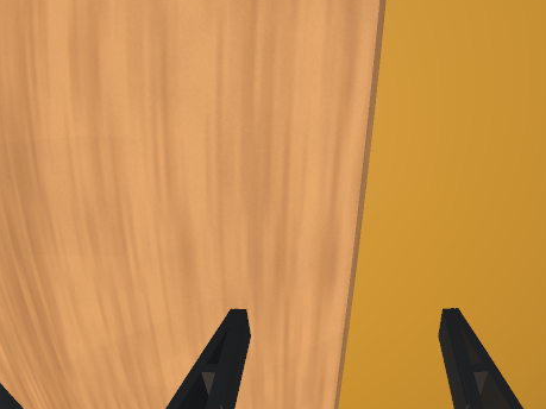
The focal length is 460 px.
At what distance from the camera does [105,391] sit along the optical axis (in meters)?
0.188

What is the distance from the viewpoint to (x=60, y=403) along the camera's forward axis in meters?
0.198

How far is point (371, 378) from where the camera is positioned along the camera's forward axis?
1.320 m

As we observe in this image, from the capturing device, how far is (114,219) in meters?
0.149

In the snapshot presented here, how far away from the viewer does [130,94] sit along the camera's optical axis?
13.1 cm

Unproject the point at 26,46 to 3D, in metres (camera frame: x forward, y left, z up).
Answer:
(0.127, 0.079, 0.050)

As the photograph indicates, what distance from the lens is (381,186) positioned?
1.059m

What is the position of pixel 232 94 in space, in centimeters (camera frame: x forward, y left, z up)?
(12.8, 1.2, 3.1)

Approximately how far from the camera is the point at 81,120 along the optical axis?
0.446 feet

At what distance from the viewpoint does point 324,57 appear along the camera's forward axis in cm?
12.1

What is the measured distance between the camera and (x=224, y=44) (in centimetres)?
12.2
